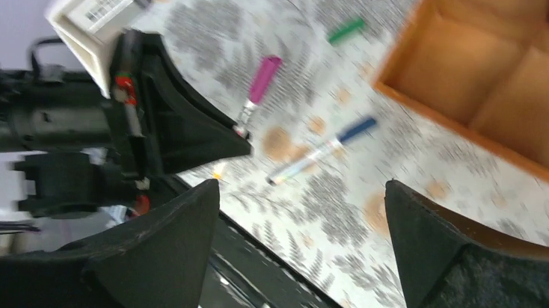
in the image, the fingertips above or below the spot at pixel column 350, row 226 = above
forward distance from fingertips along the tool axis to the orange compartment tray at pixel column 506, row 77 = 132 millimeters
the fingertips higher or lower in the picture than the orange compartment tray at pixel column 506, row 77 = lower
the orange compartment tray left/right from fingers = 167 millimeters right
